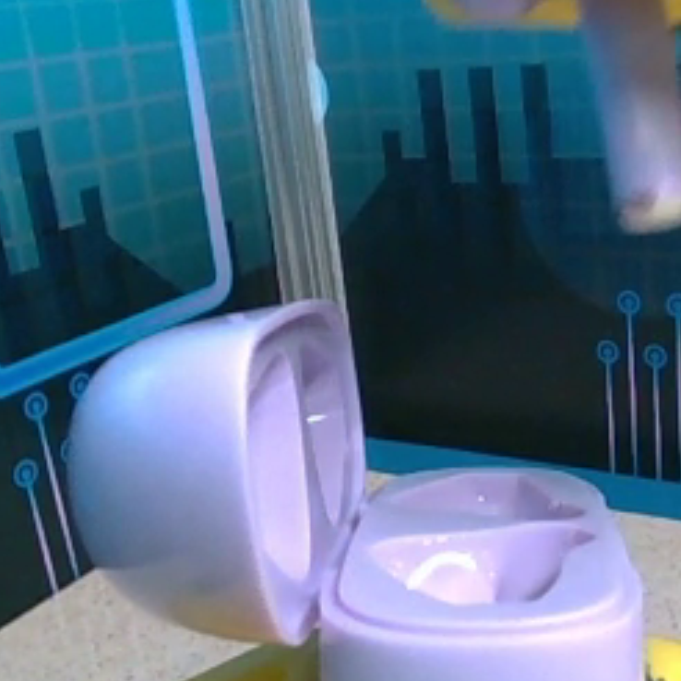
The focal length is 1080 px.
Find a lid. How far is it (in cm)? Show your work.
Location: (214, 436)
Edges: (206, 323), (231, 638)
Span in the image = √((231 − 206)² + (638 − 323)²) = 316 px
Actual span ≈ 2.0 cm
Distance = focal length × actual span ÷ span in the image = 1080 × 2.0 ÷ 316 = 6.8 cm
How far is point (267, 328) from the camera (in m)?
0.073
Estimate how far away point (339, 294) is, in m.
0.891
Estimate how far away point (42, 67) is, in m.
0.677
